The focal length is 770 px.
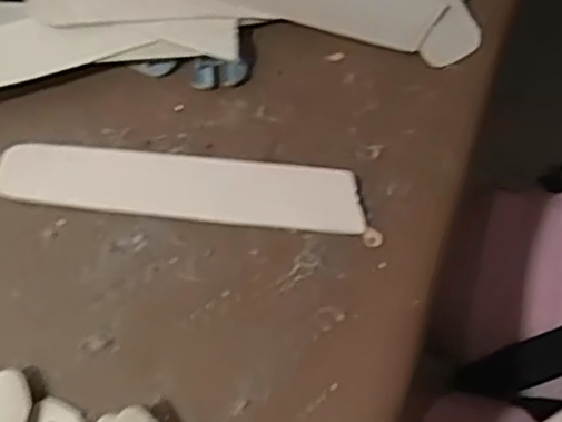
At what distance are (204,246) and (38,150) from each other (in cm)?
10.1

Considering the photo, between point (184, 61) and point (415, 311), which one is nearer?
point (415, 311)

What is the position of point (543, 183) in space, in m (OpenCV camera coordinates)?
(0.389, -0.041, 1.134)

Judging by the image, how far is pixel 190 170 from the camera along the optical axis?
396 millimetres

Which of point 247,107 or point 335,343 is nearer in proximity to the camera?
point 335,343

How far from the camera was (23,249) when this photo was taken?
0.393 metres

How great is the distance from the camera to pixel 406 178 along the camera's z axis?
0.390 meters

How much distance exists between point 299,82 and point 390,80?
4.8cm

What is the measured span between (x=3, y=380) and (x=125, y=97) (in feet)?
0.510

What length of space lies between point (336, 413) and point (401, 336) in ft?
0.156

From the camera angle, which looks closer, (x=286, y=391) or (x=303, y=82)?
(x=286, y=391)

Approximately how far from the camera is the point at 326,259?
38.1cm

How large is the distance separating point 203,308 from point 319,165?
9.3 centimetres

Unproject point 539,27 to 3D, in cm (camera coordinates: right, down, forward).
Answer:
(39.2, -27.8, 116.7)

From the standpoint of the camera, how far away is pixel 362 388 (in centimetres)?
36.1

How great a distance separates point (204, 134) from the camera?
0.406 m

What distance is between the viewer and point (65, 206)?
1.298 ft

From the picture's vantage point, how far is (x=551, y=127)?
1.162 meters

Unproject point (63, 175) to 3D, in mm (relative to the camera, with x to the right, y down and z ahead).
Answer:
(-111, -18, 399)

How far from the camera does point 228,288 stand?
1.242 feet

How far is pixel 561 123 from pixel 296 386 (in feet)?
3.055
